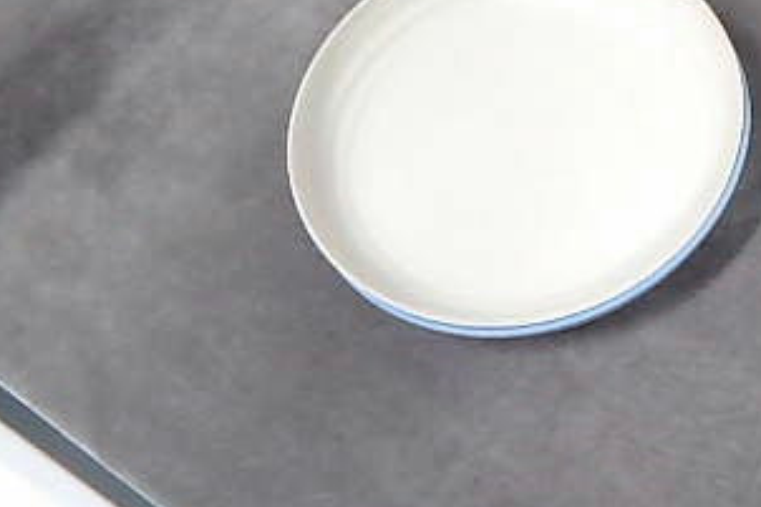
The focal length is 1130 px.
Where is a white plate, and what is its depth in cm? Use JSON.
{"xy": [520, 119], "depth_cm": 51.9}
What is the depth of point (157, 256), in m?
0.545
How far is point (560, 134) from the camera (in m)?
0.509
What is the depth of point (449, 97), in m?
0.536
